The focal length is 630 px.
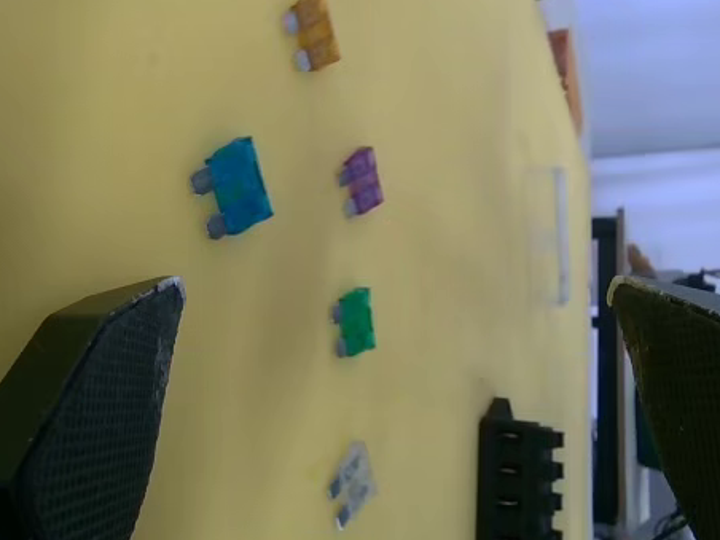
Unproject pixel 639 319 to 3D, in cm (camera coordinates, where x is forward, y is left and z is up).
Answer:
(9.4, -4.1, -0.7)

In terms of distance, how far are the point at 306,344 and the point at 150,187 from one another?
0.062 metres

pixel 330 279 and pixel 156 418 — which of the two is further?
pixel 330 279

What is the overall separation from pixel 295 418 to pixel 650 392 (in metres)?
0.082

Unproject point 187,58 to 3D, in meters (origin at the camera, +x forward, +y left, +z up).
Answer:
(0.117, 0.033, 0.040)

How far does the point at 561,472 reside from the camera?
12.10 inches

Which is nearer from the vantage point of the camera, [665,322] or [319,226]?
[665,322]

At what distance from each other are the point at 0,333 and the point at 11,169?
0.022 meters

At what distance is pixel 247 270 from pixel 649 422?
0.080 metres

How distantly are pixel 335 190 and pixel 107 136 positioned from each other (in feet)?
0.267

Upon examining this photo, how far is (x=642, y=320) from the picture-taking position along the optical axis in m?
0.093

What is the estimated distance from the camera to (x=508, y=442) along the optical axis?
296 mm

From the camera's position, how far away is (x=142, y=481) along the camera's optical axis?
81mm

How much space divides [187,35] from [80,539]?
90 mm

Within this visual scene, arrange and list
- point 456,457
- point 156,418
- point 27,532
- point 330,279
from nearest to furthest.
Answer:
1. point 27,532
2. point 156,418
3. point 330,279
4. point 456,457

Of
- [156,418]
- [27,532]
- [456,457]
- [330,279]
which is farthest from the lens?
[456,457]

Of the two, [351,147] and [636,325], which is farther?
[351,147]

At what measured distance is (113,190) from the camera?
0.327 ft

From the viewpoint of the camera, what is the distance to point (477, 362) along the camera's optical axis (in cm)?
29.9

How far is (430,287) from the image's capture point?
240mm

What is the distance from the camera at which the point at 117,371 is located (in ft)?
0.239

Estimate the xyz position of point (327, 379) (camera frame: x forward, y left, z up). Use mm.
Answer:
(163, 9, -28)

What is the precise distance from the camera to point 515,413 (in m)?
0.365
